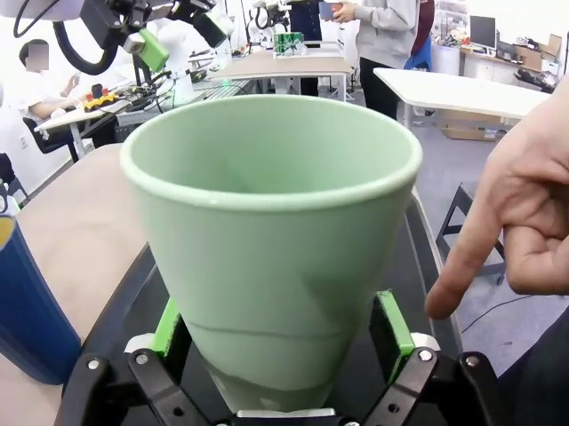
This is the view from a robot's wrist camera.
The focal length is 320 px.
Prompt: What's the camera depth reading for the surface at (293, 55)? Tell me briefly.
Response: 1.57 metres from the camera.

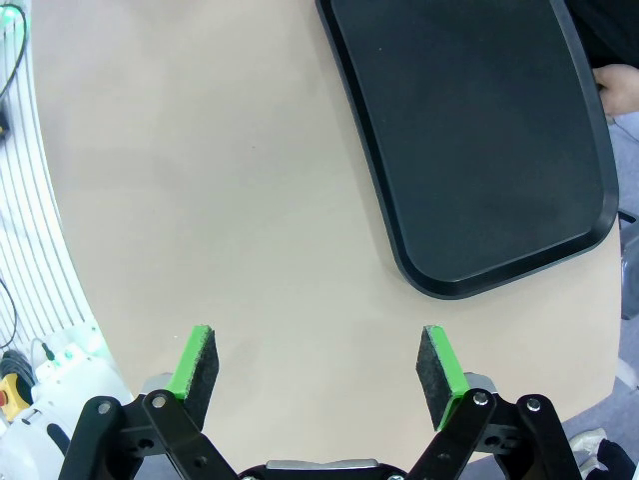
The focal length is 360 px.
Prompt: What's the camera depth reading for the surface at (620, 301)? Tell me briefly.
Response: 0.33 metres from the camera.

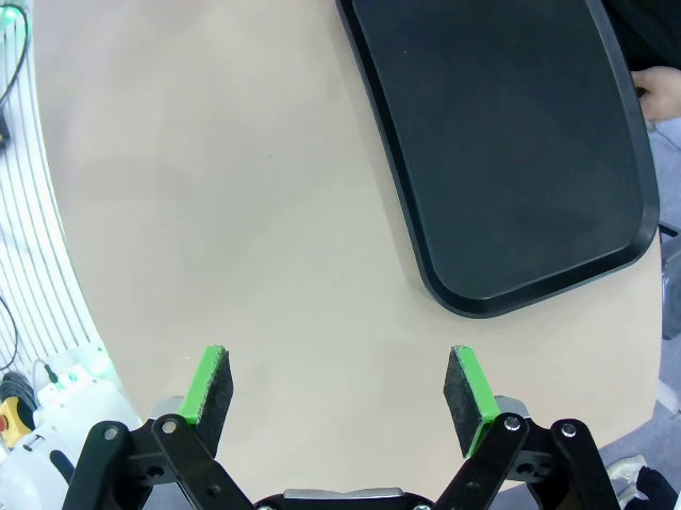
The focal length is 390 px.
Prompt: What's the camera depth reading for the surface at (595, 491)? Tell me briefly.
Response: 0.06 metres from the camera.

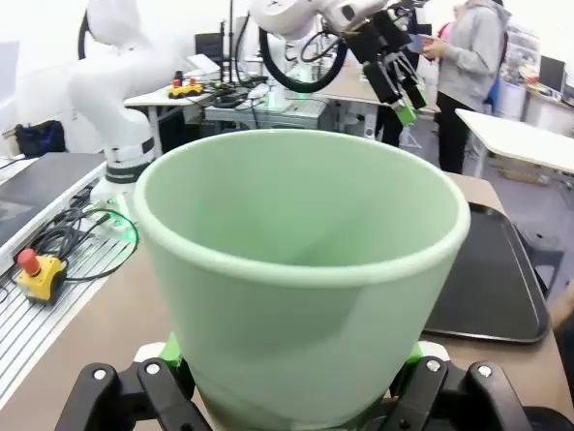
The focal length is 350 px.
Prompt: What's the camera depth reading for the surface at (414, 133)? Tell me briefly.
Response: 3.80 metres from the camera.

